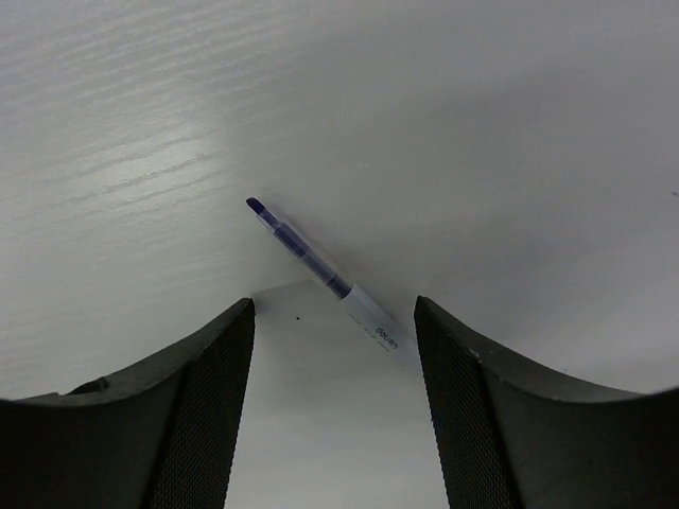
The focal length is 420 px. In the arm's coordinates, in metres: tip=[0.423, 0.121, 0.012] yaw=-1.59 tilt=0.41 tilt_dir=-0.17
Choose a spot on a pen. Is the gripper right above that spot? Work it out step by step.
Pen: at (362, 308)
Spot straight below the gripper: (331, 304)
Offset right in the image ≈ 0.011 m
Offset up in the image ≈ -0.002 m
Image right, in the arm's axes = (cos(yaw), sin(yaw)) = (cos(-1.59), sin(-1.59)) = (-0.019, -1.000)
Image up, in the arm's axes = (-sin(yaw), cos(yaw)) = (1.000, -0.019)
Move = offset right * image right + offset up * image up = 0.011 * (-0.019, -1.000) + (-0.002) * (1.000, -0.019) = (-0.002, -0.011) m
Target = tip + move = (0.423, 0.121) + (-0.002, -0.011) = (0.421, 0.110) m
Distance to move = sqrt((-0.002)^2 + (-0.011)^2) = 0.011 m
Lined up (within 0.02 m)? 0.011 < 0.02, so yes
